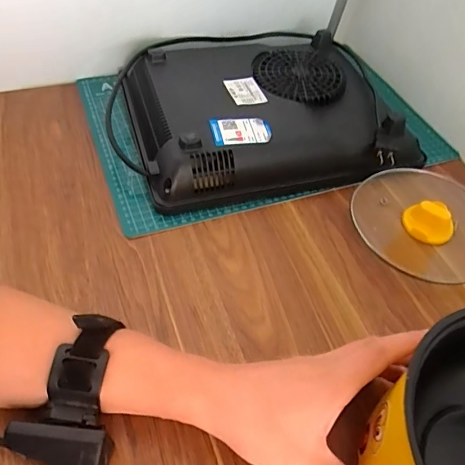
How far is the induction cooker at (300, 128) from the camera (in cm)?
56.5
